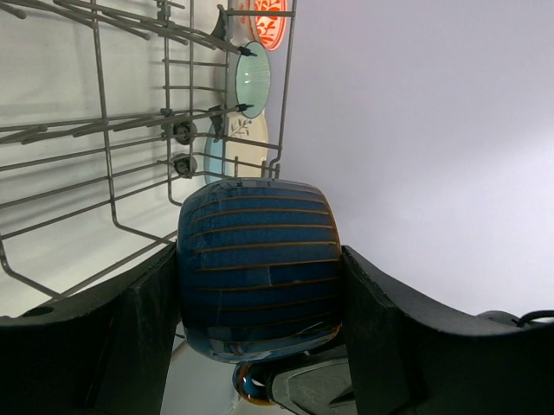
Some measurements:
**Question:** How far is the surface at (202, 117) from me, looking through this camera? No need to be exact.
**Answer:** Maybe 0.43m.

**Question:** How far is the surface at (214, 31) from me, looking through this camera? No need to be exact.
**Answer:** Maybe 0.41m.

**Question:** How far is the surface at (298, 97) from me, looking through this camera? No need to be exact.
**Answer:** Maybe 0.71m.

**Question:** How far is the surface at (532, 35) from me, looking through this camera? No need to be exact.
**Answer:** Maybe 0.52m.

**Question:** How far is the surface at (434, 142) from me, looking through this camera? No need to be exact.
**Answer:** Maybe 0.63m.

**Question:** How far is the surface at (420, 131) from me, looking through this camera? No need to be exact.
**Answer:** Maybe 0.64m.

